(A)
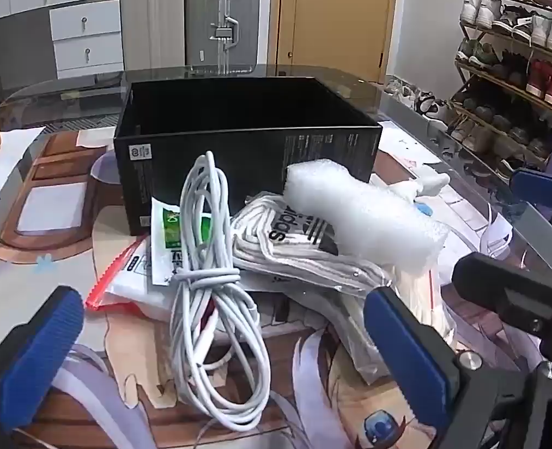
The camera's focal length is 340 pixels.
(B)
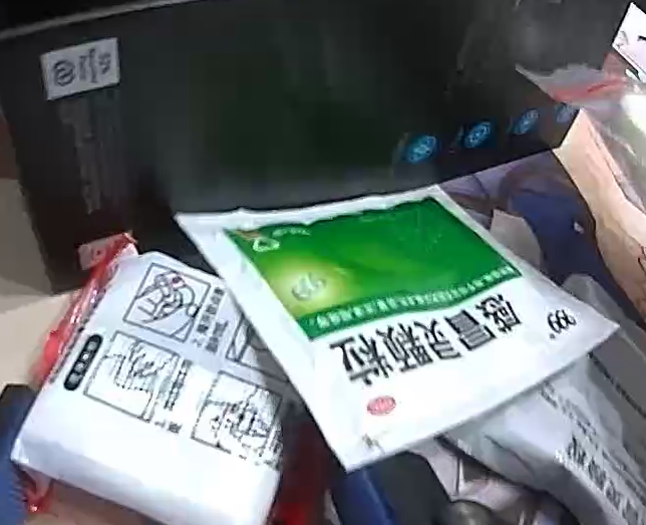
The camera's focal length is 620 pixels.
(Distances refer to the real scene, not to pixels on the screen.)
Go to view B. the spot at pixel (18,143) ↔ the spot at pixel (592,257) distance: 16.4 centimeters
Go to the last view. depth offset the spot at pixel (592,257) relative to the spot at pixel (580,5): 3.4 centimeters
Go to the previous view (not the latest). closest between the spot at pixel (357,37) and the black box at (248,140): The black box at (248,140)
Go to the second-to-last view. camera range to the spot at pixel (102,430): 11.6 centimeters
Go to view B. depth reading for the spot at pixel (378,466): 9.8 centimeters
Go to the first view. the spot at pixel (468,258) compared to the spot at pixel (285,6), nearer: The spot at pixel (468,258)
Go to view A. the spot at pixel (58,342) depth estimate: 8.1 centimeters
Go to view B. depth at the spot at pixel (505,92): 16.5 centimeters
